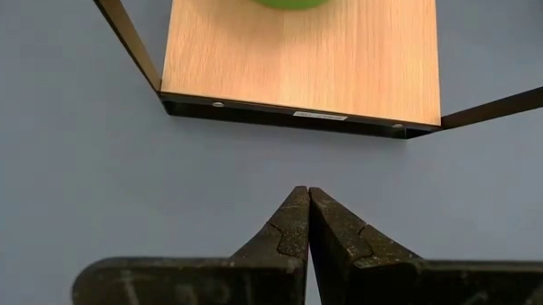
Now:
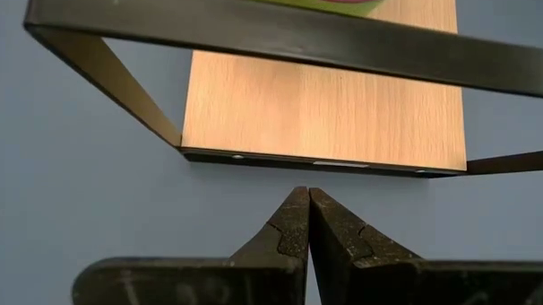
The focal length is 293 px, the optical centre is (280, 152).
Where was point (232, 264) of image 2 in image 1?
on the gripper
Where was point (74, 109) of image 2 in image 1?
[46, 58]
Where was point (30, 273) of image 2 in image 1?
[0, 223]
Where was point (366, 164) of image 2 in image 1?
[345, 116]
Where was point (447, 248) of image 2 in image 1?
[421, 205]
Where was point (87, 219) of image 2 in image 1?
[61, 170]
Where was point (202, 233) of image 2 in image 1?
[182, 187]
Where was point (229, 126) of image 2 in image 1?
[209, 73]
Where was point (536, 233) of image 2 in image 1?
[502, 194]
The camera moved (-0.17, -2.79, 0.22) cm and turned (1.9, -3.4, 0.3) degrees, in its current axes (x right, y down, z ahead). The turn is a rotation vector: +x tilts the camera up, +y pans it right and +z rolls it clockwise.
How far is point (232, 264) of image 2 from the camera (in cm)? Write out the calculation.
Match in image 1: it moves with the camera, so can't triangulate
Depth ≈ 3.5 cm
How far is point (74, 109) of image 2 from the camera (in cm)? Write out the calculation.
Match in image 1: (46, 58)
Lens distortion: small
Without the rotation = (46, 58) rotated by (-1.9, 3.4, -0.3) degrees = (75, 74)
Disparity in y = 74 - 109 = -35 px
Pixels from centre = 74 - 152 = -78 px
Depth = (focal length · move down - pixels from centre · move ahead) / disparity = (293 · (-2.79) - (-78) · 0.22) / (-35) = (-817.47 - (-17.16)) / (-35) = -800.31 / (-35) = 22.9 cm
